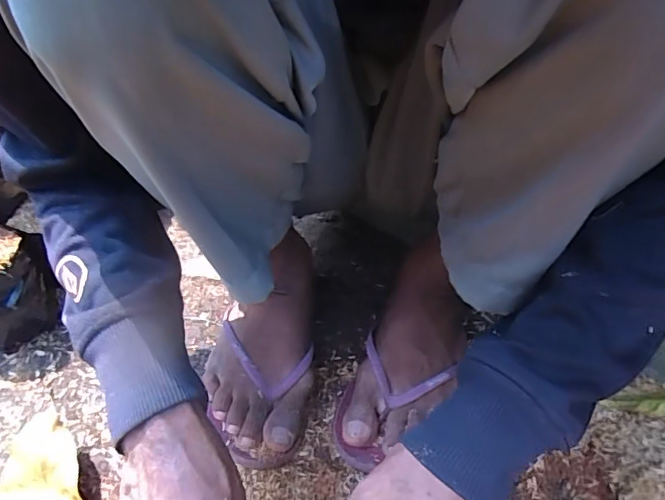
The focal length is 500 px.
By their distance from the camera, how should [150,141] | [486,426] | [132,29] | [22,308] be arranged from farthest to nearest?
[22,308]
[486,426]
[150,141]
[132,29]

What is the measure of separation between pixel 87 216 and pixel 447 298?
33.3 cm

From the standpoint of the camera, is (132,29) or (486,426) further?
(486,426)

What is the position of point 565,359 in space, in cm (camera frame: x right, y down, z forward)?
(12.9, 6.4, 28.8)

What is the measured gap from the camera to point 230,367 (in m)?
0.48

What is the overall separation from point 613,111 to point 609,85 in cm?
1.3

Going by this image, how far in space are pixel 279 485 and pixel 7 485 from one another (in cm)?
24.7

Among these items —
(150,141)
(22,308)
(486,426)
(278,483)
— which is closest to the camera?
(150,141)

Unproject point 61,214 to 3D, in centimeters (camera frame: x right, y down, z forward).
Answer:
(-18.4, -2.2, 32.9)

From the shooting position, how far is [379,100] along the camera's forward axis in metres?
0.40

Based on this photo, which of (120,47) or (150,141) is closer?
(120,47)

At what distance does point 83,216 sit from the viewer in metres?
0.33

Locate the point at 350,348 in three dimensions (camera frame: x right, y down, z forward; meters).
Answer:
(0.018, 0.113, 0.558)

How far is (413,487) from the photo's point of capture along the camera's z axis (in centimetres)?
27.6

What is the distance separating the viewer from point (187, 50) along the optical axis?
203 millimetres

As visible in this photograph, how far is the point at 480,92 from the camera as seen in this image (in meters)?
0.26

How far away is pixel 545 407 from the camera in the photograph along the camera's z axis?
0.919 ft

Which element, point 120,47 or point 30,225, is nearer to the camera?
point 120,47

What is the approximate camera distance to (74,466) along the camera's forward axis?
407mm

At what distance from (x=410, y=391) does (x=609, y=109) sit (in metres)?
0.32

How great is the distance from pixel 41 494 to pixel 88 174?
293 millimetres

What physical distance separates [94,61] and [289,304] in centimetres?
32.9

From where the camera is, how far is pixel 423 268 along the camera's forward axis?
0.50m
